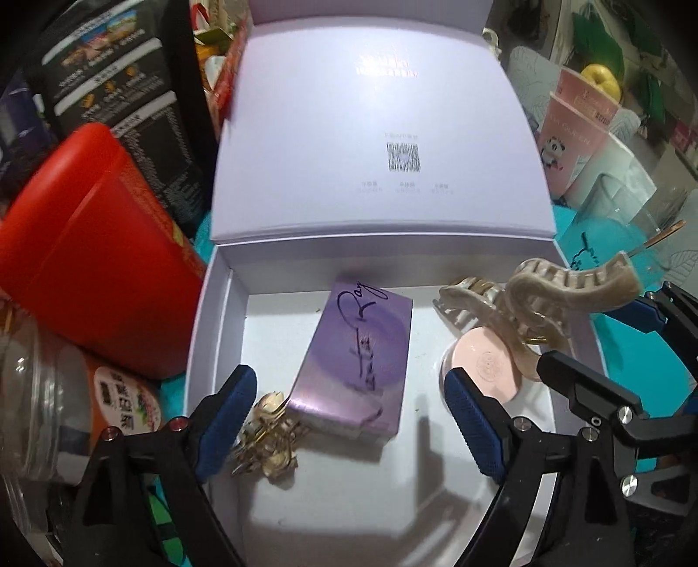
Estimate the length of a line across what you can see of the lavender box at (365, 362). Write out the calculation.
True size ≈ 4.9 cm
Endpoints: (308, 348), (405, 373)
Apparent size = √((405 - 308)² + (373 - 348)²) = 100 px
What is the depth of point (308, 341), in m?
0.166
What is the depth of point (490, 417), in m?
0.074
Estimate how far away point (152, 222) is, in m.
0.105
